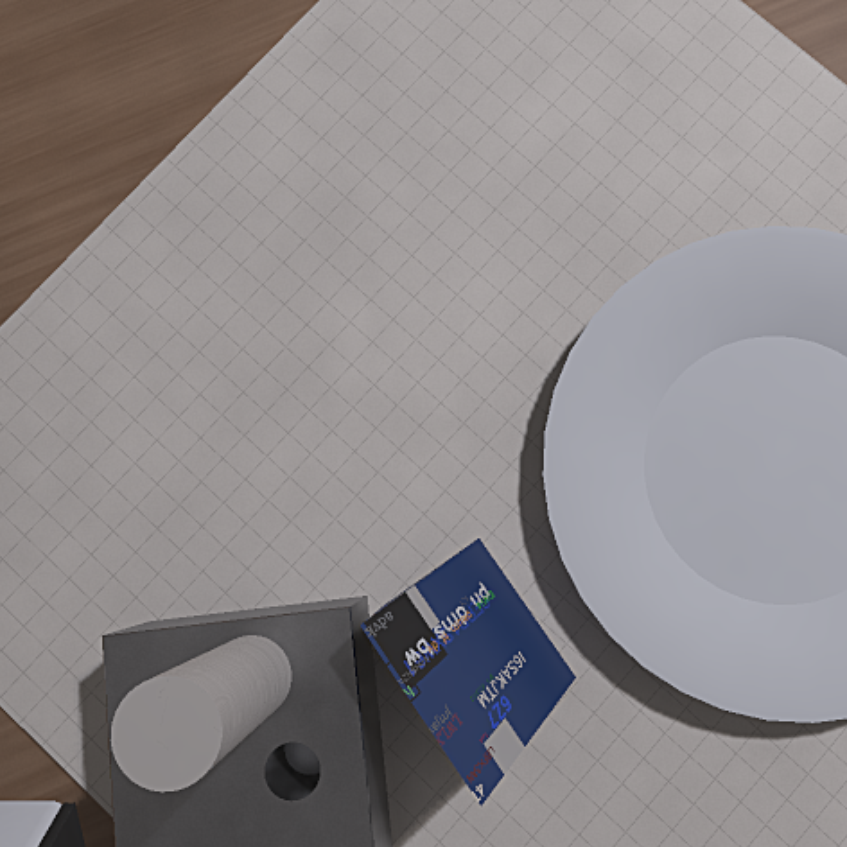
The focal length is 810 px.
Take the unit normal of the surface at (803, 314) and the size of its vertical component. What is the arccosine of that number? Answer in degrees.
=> 25
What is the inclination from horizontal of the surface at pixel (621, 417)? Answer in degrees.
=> 23
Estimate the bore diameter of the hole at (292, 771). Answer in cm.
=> 1.7
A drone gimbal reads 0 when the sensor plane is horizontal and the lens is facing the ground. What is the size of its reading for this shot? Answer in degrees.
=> 8
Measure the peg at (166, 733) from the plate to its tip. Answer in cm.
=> 6.8
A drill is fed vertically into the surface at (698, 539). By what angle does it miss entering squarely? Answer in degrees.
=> 0
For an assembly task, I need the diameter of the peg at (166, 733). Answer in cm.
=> 2.5
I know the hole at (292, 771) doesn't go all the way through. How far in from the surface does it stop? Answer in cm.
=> 2.6
